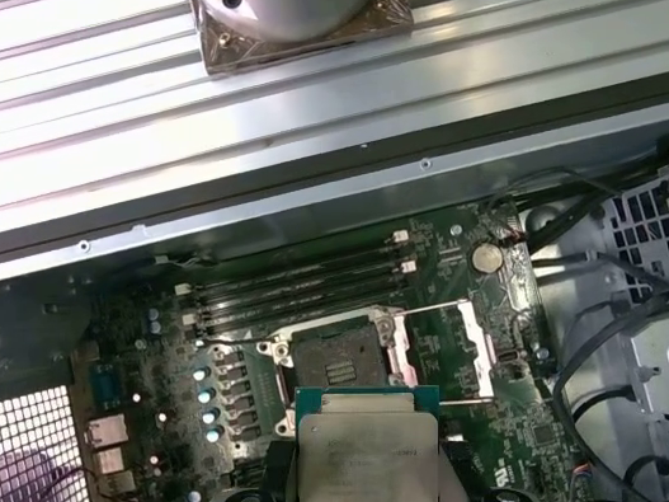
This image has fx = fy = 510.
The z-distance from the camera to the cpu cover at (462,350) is 33.5 cm.
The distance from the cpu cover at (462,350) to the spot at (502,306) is 4.0 cm.
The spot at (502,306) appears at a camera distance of 33.8 cm.
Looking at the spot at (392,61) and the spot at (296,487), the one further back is the spot at (392,61).
